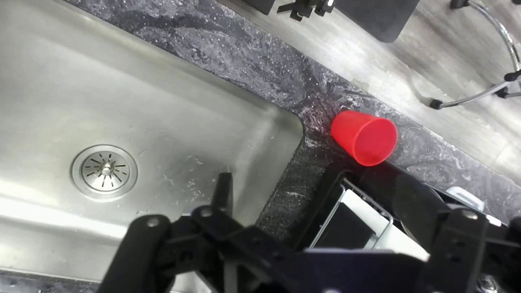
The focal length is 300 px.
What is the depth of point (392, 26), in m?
0.540
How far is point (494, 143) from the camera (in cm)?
185.0
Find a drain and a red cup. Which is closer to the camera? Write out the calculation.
Drain: pixel (103, 165), depth ≈ 58.1 cm
Red cup: pixel (364, 132), depth ≈ 48.2 cm
Compare the depths: 48.2 < 58.1
Closer to the camera: red cup
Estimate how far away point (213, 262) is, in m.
0.117
